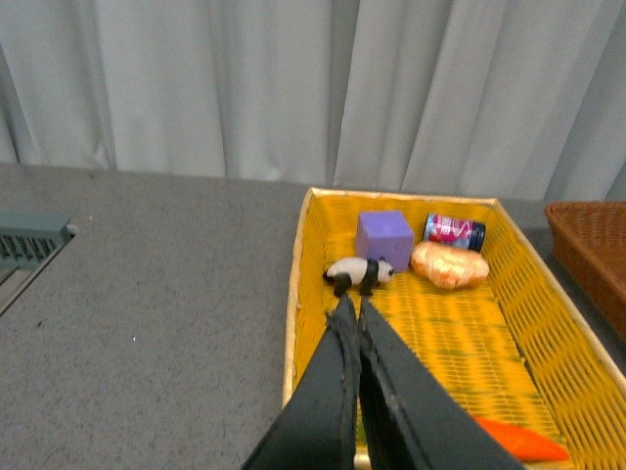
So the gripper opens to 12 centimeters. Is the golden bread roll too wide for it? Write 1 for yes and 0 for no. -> 0
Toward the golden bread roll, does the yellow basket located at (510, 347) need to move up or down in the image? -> Up.
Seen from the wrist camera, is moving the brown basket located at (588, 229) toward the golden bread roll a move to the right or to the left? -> Left.
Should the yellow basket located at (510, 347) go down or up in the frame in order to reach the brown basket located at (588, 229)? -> Up.
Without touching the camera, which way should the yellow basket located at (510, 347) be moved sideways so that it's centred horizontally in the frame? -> Left.
